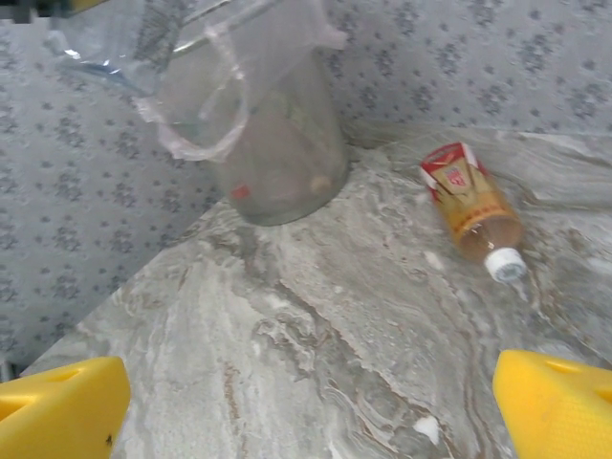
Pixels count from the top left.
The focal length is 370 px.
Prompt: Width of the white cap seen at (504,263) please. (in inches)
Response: My estimate is 1.2 inches.

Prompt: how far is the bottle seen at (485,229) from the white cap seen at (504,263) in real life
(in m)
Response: Straight line: 0.038 meters.

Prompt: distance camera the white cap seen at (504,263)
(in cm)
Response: 33.0 centimeters from the camera.

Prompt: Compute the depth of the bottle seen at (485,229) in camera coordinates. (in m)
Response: Estimated at 0.352 meters.

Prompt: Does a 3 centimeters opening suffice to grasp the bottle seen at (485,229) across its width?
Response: no

